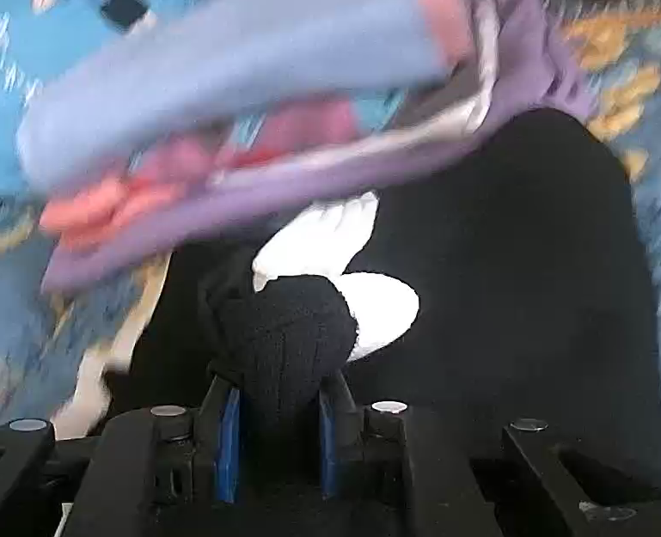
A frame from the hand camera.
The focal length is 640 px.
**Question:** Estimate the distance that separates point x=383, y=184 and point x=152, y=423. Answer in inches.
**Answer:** They're about 11.0 inches apart.

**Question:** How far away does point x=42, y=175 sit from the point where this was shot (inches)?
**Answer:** 16.4 inches.

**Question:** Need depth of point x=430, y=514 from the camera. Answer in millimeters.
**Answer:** About 66 millimeters.

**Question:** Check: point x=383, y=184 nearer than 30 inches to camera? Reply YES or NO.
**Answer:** YES

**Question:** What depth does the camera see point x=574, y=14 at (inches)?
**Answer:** Estimated at 17.6 inches.

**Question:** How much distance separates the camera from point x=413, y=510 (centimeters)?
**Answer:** Roughly 6.7 centimeters from the viewpoint.

